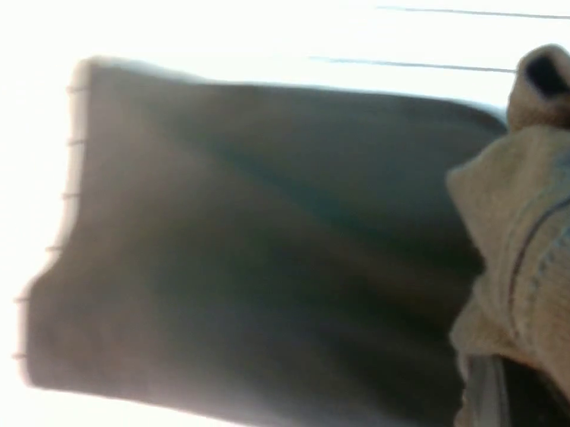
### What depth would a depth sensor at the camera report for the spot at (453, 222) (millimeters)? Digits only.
342

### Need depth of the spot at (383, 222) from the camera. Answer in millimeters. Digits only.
351

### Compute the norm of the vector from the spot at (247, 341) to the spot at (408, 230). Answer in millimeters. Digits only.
128

